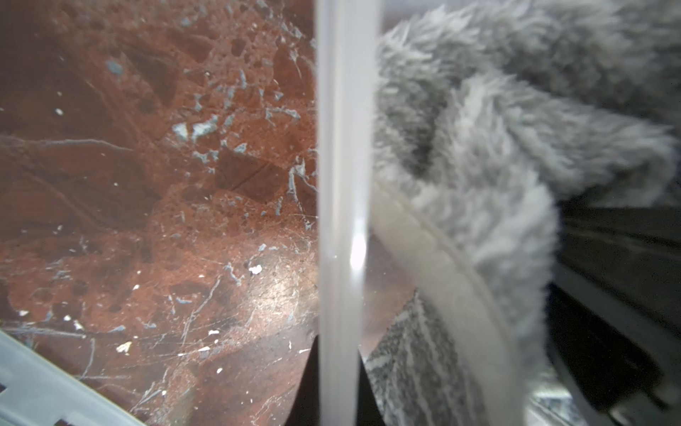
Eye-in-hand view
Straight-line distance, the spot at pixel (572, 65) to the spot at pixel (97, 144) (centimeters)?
17.0 centimeters

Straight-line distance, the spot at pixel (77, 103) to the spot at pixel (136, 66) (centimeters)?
2.7 centimeters

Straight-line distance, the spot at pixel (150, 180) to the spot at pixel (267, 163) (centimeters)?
5.3 centimeters

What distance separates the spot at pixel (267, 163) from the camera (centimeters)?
12.1 centimeters

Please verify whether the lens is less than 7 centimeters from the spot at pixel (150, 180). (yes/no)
no

